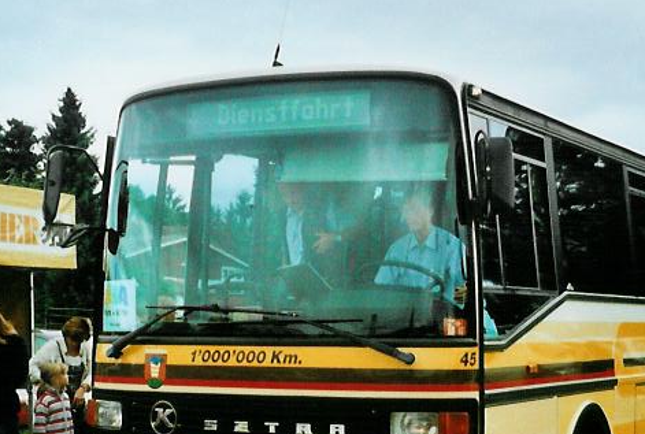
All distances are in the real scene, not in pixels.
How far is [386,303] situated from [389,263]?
0.22 metres

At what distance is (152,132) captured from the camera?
7.62 meters

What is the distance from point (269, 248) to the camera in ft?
23.0

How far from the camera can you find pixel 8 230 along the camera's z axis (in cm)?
1275

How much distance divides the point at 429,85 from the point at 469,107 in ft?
0.87

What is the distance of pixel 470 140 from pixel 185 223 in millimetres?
1737

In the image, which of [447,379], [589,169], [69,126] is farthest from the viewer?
[69,126]

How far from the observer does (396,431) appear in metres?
6.60

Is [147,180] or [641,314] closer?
[147,180]

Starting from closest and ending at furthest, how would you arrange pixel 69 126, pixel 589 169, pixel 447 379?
pixel 447 379 < pixel 589 169 < pixel 69 126

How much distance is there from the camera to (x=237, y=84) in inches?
292

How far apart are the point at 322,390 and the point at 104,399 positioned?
1.50 meters

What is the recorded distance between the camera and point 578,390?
27.1 feet

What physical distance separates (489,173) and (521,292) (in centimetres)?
101

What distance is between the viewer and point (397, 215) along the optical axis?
22.4ft

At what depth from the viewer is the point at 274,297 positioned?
6.94 meters

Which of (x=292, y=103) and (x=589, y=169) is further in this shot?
(x=589, y=169)

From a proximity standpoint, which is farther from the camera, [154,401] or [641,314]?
[641,314]

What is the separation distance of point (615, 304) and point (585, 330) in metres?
0.72

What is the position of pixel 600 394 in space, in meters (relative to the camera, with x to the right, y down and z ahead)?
(1.96, 1.26, 8.64)

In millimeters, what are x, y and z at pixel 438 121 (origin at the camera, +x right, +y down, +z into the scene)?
(649, -533, 6929)

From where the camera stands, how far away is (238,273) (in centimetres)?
707

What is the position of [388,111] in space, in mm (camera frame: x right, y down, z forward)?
(370, -590, 6995)
